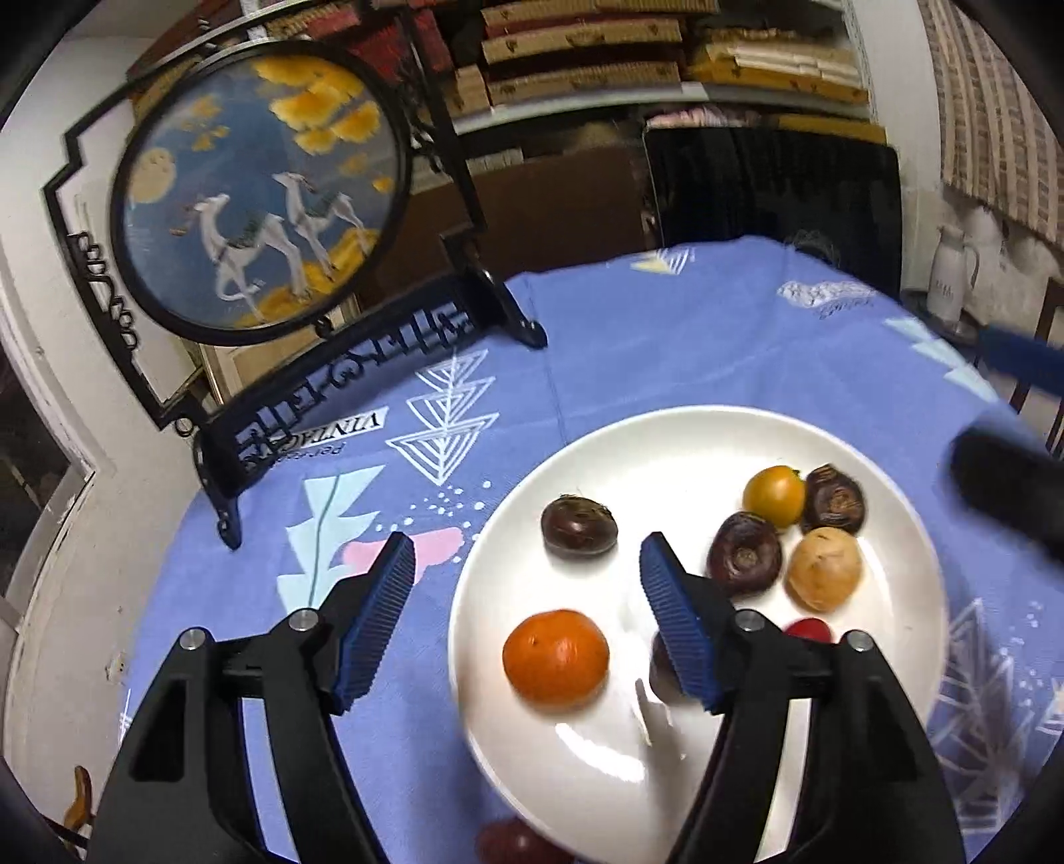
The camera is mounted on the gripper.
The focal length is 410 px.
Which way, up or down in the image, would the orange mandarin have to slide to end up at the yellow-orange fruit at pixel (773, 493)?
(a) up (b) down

(a) up

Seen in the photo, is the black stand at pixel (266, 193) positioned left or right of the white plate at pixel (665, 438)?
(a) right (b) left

(b) left

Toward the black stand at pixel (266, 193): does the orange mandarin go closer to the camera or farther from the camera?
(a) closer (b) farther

(b) farther

